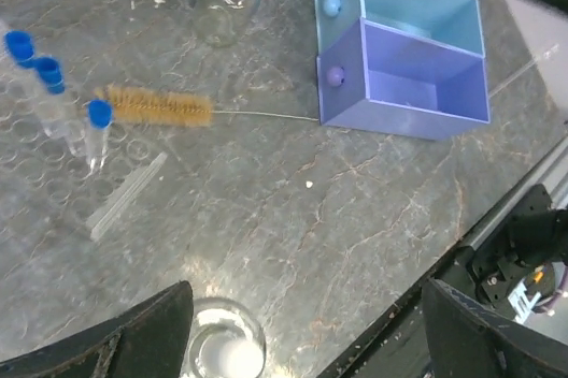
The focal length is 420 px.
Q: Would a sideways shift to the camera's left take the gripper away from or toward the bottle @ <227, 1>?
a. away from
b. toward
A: b
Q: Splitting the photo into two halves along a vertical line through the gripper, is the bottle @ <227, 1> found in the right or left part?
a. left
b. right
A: a
